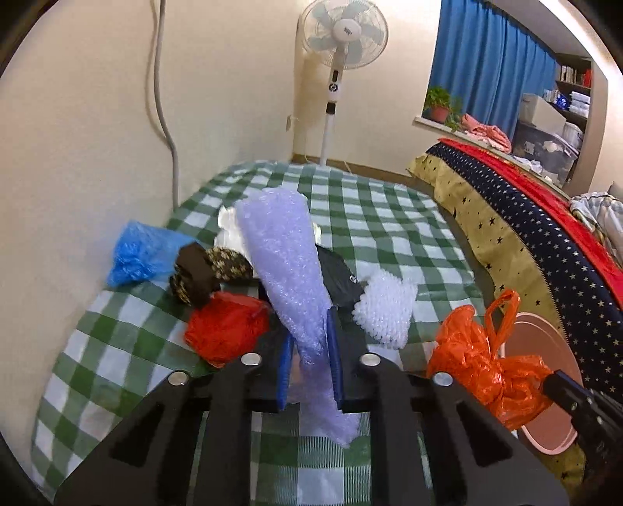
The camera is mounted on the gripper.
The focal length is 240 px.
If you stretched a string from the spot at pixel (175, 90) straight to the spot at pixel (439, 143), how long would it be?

~42.5 in

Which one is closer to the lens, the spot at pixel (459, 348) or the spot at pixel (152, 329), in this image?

The spot at pixel (459, 348)

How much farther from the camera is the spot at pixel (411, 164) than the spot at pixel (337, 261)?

~32.9 in

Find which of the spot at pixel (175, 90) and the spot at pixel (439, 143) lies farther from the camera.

The spot at pixel (439, 143)

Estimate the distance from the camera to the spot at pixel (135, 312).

~6.7 in

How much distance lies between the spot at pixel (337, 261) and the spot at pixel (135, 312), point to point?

~8.1 in

